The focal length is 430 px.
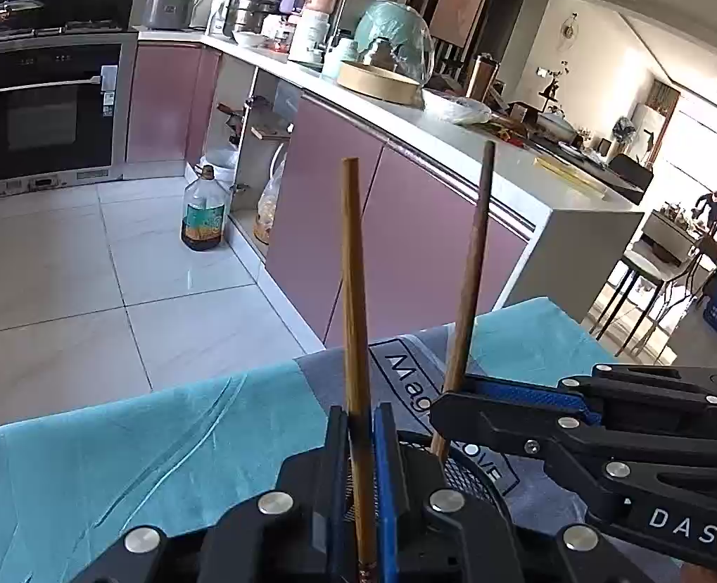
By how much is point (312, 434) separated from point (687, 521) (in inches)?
9.50

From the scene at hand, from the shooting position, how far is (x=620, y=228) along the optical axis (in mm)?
852

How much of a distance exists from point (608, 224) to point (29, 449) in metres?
0.970

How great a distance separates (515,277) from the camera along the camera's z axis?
0.679 meters

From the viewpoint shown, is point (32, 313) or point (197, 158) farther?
point (197, 158)

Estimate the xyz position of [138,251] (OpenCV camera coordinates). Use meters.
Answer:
(-0.866, -0.163, 1.554)

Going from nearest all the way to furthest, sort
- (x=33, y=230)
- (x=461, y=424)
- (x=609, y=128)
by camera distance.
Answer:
(x=461, y=424) < (x=33, y=230) < (x=609, y=128)

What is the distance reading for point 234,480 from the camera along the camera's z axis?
0.242 m

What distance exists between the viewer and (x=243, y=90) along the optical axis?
1.560m

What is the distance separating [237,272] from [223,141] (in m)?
0.591

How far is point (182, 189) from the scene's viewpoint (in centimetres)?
202.8

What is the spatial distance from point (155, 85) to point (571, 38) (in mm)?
4150

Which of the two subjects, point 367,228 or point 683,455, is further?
point 367,228

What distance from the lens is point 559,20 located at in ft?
11.334

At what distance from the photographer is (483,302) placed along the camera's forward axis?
74.0cm

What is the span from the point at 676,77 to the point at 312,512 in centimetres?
677.9

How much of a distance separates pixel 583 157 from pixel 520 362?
6.471 ft

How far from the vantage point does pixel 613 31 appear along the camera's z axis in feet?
12.471

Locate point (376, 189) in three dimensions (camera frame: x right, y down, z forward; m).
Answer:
(0.039, -0.225, 0.942)

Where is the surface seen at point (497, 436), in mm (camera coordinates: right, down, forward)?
(49, 50, 140)

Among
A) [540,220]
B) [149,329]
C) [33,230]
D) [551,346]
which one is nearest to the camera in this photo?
[551,346]

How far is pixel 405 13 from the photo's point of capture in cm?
130.5

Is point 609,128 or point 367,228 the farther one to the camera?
point 609,128
